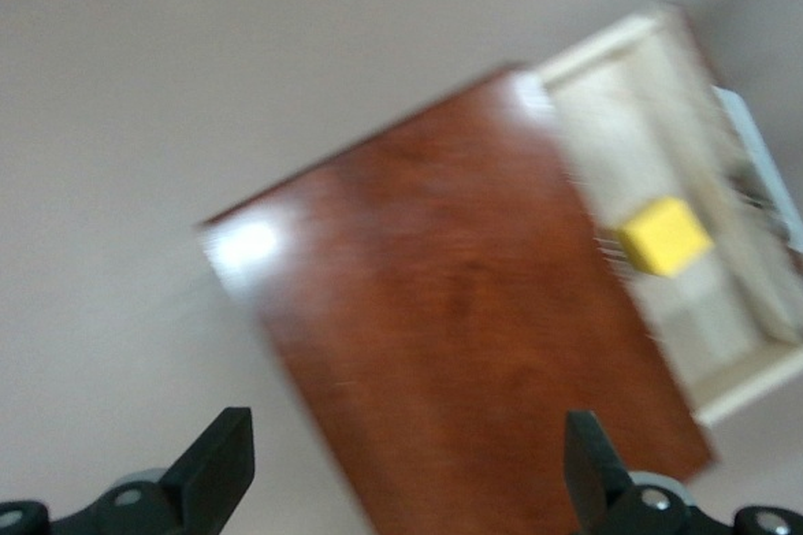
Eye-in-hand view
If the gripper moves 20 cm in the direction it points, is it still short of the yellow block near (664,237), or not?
yes
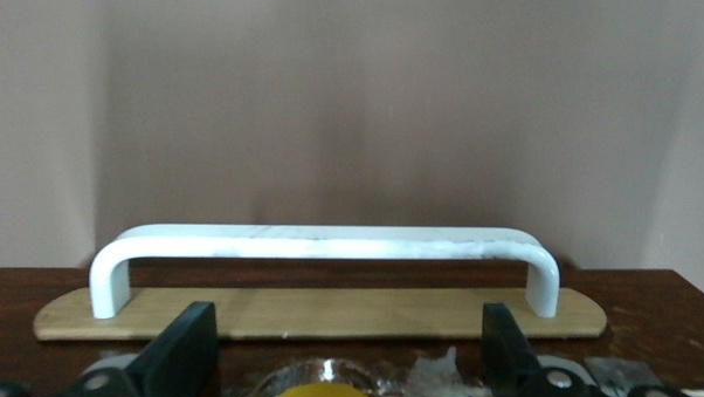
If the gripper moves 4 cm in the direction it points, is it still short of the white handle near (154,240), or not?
no
